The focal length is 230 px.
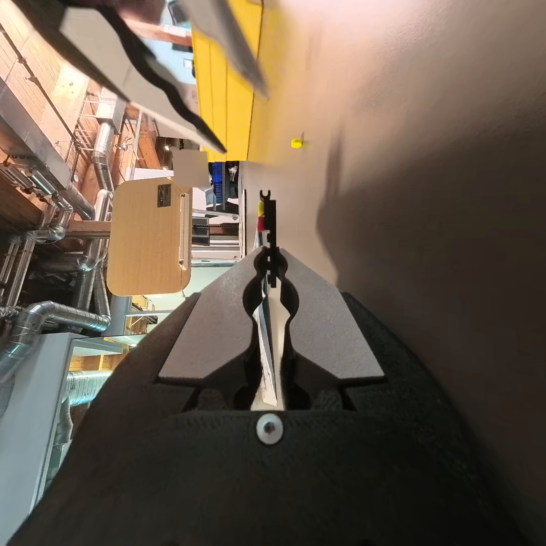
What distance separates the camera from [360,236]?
101 mm

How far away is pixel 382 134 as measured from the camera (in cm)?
8.7

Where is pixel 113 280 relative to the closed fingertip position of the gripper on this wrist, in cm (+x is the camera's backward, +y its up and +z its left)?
(-47.3, -3.5, 43.5)

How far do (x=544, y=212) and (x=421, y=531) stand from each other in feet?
0.20

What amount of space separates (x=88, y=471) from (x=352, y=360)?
6.7 centimetres

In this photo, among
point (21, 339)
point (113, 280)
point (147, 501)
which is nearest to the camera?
point (147, 501)

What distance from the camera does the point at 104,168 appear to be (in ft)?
12.53

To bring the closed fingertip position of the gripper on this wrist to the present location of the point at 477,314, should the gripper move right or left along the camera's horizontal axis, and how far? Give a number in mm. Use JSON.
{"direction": "right", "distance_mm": 49}

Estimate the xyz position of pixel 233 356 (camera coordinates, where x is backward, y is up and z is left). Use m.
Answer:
(-0.070, -0.025, 0.012)

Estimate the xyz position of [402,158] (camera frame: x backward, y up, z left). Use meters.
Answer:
(-0.077, 0.039, -0.044)

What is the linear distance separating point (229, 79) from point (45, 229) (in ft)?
10.98

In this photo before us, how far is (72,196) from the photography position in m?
2.93

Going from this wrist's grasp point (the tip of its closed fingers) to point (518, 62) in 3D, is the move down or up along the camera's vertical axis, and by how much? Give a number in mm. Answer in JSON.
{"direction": "up", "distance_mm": 28}

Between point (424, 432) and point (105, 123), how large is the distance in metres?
5.59

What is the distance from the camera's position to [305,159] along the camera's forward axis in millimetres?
167

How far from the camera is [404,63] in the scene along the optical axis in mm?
76

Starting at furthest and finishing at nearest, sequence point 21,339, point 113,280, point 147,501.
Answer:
point 21,339, point 113,280, point 147,501

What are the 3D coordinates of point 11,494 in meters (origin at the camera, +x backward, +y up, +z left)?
(-1.969, -1.903, 2.250)

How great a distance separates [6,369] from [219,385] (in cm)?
330.2

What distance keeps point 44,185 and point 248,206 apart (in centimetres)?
309.4

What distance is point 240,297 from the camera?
9.2 cm

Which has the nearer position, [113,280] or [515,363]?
[515,363]

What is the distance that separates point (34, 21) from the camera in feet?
0.41

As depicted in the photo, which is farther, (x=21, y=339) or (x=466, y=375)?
(x=21, y=339)

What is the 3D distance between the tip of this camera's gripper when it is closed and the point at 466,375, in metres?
0.11

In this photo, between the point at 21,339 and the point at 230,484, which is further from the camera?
the point at 21,339

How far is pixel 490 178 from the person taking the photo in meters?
0.05
